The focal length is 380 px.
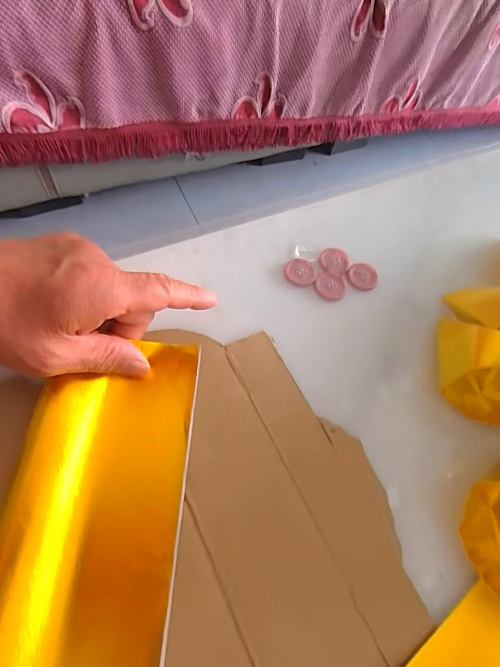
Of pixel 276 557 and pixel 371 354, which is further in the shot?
pixel 371 354

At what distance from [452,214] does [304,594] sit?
1.283ft

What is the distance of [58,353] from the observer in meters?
0.194

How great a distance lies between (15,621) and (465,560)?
23.4 cm

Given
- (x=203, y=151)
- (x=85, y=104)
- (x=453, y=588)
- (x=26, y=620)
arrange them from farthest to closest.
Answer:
(x=203, y=151)
(x=85, y=104)
(x=453, y=588)
(x=26, y=620)

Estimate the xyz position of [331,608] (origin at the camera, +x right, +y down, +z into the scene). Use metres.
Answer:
(0.043, 0.145, 0.200)

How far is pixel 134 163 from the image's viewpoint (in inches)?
31.26

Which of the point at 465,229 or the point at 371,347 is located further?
the point at 465,229

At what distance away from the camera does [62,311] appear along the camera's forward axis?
0.183 meters

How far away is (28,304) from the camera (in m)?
0.179

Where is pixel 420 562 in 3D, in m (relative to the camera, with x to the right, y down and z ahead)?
(0.096, 0.129, 0.213)

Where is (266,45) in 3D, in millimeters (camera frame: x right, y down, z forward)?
(28, -488, 641)

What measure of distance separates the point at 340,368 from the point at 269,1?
642 mm

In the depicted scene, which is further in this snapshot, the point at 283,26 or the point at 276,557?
the point at 283,26

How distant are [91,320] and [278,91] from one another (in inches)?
27.32

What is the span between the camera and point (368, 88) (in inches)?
31.38

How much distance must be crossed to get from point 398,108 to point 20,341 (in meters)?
0.996

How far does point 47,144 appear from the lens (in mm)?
635

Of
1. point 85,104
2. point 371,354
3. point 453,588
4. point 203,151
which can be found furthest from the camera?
point 203,151

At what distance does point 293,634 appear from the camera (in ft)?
0.640

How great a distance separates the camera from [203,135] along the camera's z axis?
2.440 feet

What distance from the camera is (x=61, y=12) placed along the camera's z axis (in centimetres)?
52.8

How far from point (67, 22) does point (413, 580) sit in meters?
0.751
